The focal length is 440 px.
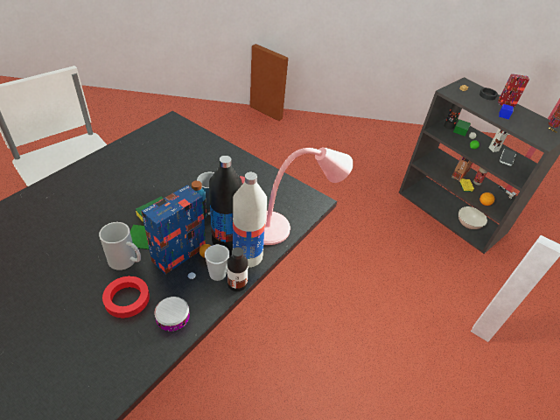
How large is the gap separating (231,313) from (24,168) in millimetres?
1260

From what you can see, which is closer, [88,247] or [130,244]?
[130,244]

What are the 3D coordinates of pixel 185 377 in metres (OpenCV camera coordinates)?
(-0.425, 0.756, 1.986)

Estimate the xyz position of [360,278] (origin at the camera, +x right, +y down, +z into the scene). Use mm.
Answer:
(448, 385, 2452)

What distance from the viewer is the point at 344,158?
1232 mm

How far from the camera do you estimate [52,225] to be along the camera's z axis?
1328mm

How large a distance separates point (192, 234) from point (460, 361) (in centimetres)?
160.3

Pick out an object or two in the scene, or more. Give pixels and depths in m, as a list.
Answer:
- bottle (223, 202): 1.169 m
- can (171, 313): 1.108 m
- mug (119, 250): 1.178 m

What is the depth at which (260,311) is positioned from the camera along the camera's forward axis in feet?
7.395

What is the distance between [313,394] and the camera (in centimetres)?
197.5

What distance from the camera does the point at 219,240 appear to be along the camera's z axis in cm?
128.2

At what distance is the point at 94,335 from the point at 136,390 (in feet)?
0.618

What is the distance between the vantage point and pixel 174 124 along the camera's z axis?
1.739 m

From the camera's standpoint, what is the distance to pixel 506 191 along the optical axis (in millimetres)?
2619

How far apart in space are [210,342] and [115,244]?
43.55 inches

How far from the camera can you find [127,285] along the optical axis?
1.189 m

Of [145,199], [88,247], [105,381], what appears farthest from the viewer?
[145,199]

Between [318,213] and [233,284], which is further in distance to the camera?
[318,213]
